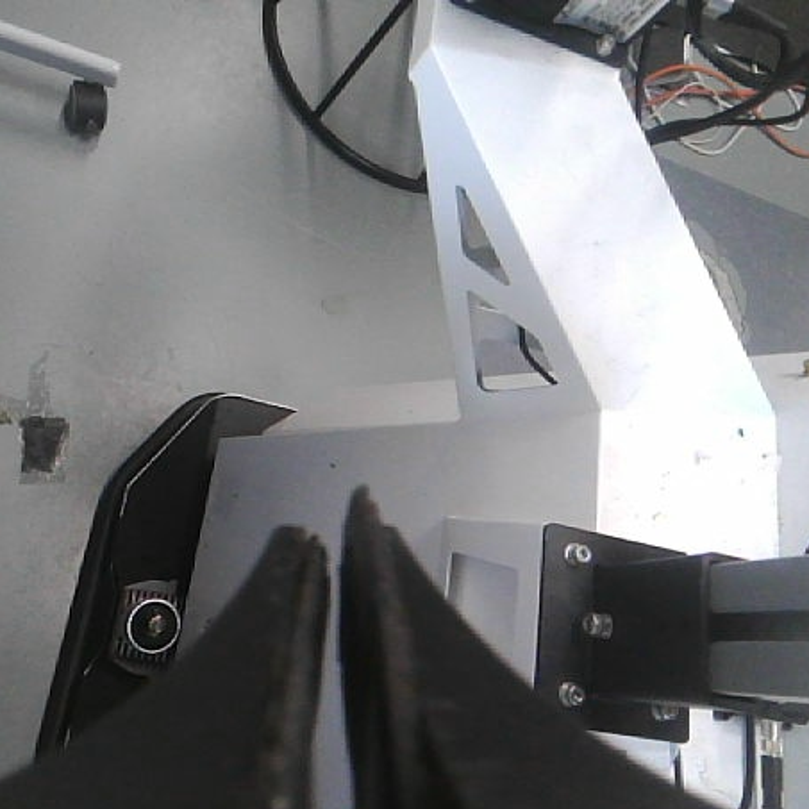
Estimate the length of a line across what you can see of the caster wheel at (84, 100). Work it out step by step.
Physical span ~ 6.5 cm
Opposite edges: (84, 81), (84, 136)
Apparent span = 136 - 81 = 55 px
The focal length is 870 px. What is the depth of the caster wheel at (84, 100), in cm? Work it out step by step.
Distance = focal length * physical span / apparent span = 870 * 6.5 / 55 = 102.8 cm
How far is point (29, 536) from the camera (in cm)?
96.8
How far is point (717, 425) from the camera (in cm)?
50.5
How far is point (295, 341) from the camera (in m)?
1.14
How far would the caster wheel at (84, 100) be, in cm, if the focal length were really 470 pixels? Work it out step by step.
Distance = focal length * physical span / apparent span = 470 * 6.5 / 55 = 55.5 cm
